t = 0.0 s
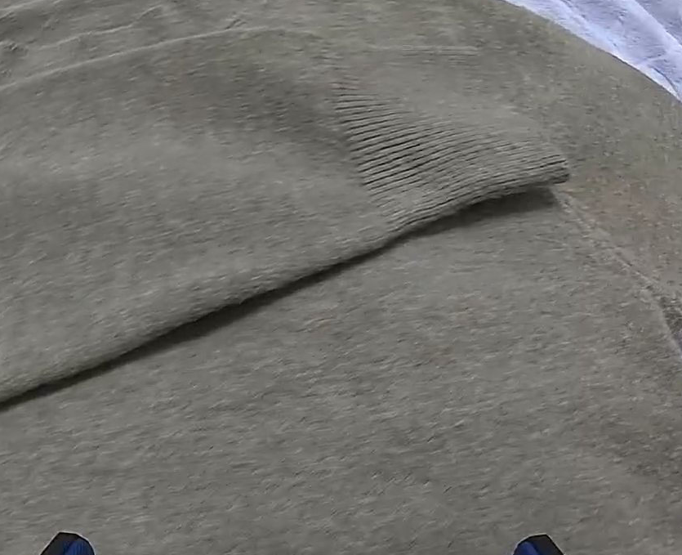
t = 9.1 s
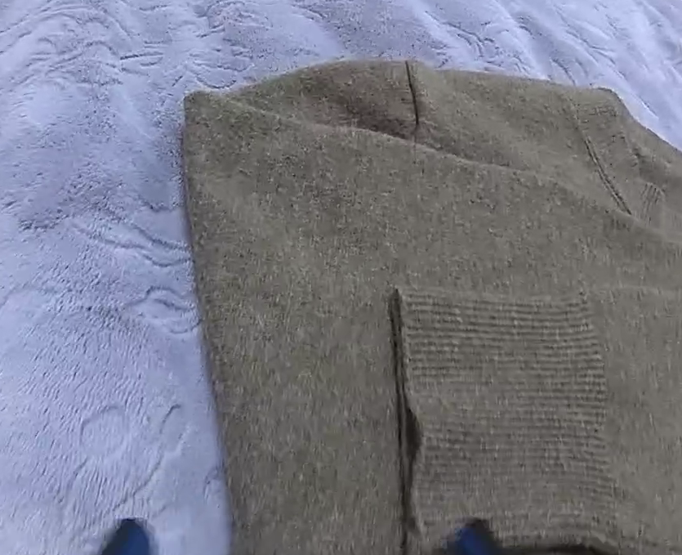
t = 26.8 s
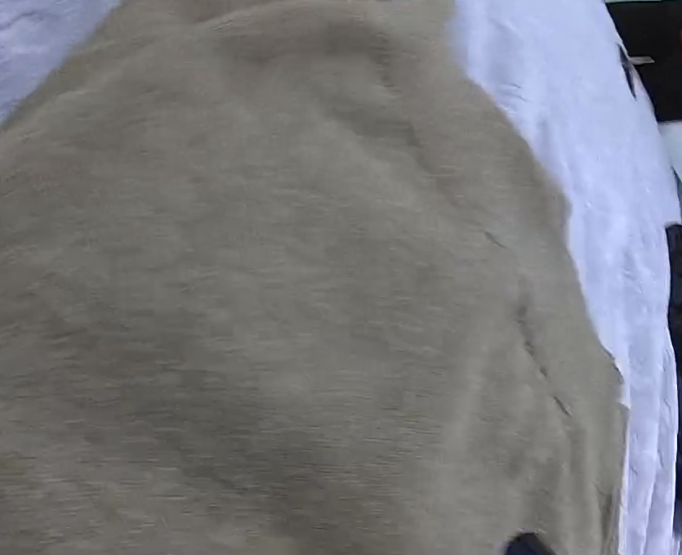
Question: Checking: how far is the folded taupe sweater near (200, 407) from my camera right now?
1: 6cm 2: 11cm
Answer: 2

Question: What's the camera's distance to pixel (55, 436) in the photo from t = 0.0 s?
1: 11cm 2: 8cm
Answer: 1

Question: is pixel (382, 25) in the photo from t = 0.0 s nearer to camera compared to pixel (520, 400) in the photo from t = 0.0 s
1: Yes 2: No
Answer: 2

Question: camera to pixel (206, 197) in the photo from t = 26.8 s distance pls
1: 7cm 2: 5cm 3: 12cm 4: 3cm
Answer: 3

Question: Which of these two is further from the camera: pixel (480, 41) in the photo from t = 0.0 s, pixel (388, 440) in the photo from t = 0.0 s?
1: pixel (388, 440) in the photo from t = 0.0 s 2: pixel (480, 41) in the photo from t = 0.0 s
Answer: 2

